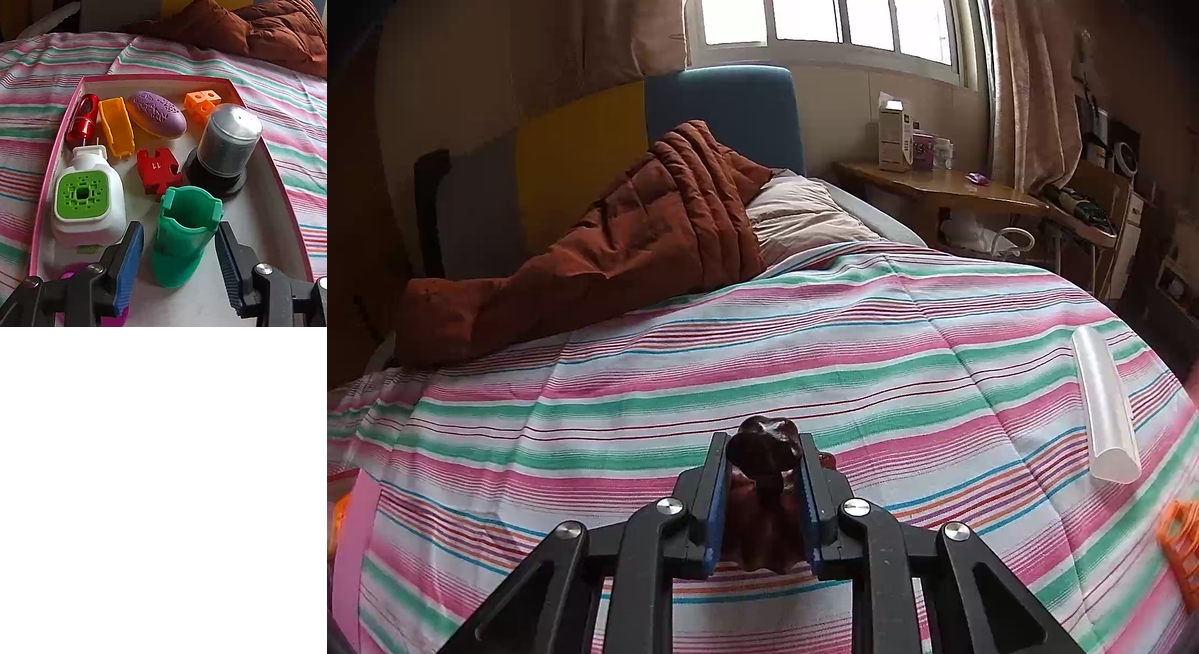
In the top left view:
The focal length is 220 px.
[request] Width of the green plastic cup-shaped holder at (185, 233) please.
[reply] 3.0 cm
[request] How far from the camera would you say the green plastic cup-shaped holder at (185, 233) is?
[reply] 10.7 cm
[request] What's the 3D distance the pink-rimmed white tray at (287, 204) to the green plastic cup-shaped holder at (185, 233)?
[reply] 9.8 cm
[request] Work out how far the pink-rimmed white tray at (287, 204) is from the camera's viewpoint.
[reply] 15.9 cm
